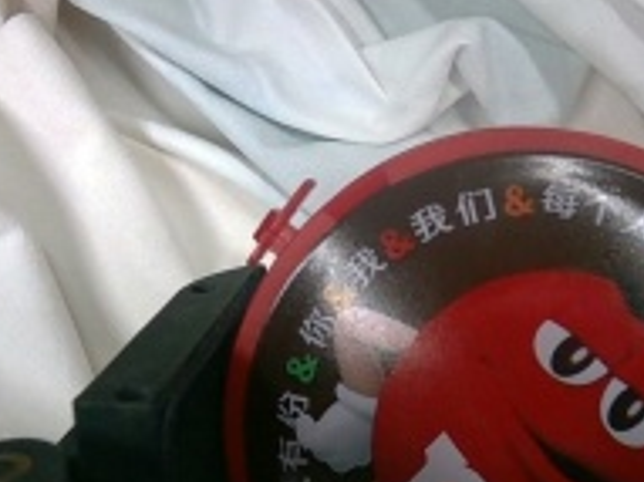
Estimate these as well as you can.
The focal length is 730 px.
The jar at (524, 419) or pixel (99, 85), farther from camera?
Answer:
pixel (99, 85)
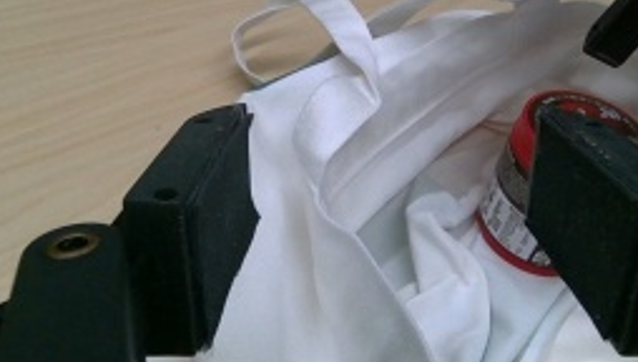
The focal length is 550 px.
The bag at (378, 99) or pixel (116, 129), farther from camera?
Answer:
pixel (116, 129)
